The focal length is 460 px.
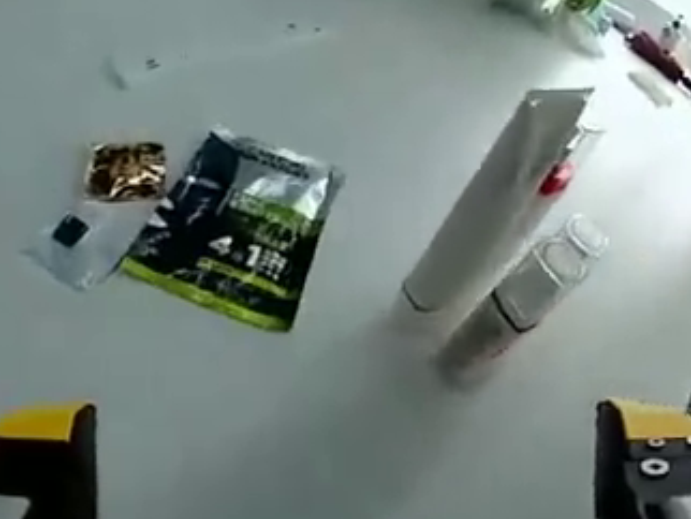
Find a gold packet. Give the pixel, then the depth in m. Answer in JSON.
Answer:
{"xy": [125, 170], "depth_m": 0.310}

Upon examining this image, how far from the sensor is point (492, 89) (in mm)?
555

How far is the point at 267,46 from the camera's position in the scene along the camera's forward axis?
0.468 metres

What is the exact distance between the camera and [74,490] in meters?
0.069

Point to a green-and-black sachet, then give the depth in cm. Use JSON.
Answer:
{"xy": [232, 226], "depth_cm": 30.8}

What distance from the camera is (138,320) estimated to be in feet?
0.825

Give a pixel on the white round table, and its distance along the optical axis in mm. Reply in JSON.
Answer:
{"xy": [365, 505], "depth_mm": 223}

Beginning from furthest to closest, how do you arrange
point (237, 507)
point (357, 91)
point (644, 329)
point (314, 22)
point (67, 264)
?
point (314, 22), point (357, 91), point (644, 329), point (67, 264), point (237, 507)

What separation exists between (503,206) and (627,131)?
612 mm

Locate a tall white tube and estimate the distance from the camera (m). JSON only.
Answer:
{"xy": [494, 204], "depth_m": 0.199}

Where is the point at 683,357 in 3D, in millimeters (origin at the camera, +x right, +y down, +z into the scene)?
(332, 109, 351)

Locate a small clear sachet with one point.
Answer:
[76, 241]

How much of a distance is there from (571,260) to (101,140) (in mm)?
345

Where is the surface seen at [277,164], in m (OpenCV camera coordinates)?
(-0.055, -0.076, 0.358)

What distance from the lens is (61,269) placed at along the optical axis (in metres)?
0.251

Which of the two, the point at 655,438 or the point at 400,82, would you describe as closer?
the point at 655,438

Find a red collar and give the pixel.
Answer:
(561,170)

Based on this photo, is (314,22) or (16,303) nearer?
(16,303)

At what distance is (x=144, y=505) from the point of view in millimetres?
192

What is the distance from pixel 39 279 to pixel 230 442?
0.517ft

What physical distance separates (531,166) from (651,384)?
0.906 ft

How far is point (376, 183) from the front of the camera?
0.375 m

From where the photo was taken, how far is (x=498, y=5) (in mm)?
853
